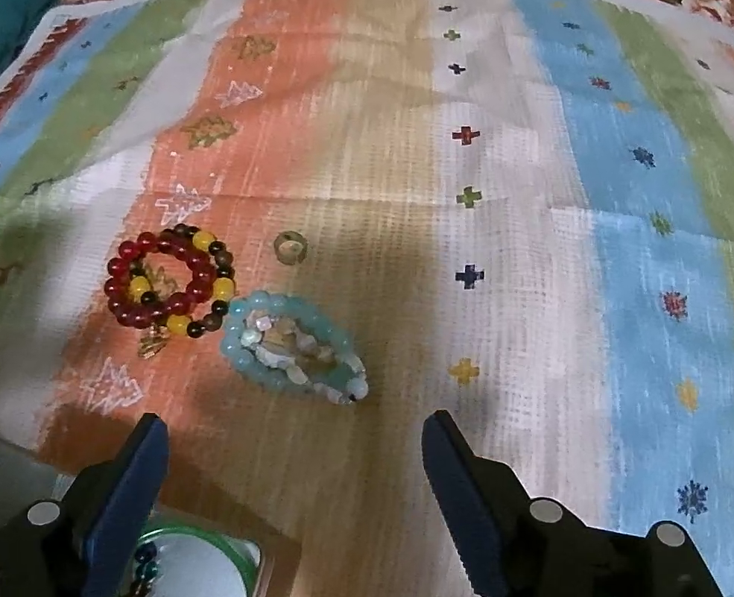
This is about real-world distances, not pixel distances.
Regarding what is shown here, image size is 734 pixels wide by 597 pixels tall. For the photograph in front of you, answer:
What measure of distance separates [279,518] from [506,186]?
0.766ft

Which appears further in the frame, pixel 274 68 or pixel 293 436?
pixel 274 68

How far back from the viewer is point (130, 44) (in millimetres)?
436

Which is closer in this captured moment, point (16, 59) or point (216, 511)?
point (216, 511)

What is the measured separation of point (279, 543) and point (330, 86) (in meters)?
0.327

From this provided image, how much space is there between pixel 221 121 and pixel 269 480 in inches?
10.19

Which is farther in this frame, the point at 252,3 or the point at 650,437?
the point at 252,3

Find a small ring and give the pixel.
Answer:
(290, 247)

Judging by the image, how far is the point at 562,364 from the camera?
0.729ft

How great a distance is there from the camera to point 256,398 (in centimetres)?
22.2

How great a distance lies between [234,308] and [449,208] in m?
0.143

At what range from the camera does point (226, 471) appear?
0.203m

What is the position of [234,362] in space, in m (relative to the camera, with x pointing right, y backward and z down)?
(-0.069, -0.232, 0.034)

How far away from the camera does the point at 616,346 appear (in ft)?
0.741

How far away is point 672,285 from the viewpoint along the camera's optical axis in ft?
0.799

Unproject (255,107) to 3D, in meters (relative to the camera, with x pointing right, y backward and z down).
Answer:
(-0.083, -0.329, -0.150)

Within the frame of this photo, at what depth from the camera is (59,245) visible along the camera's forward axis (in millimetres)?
281

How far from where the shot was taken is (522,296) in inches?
9.55
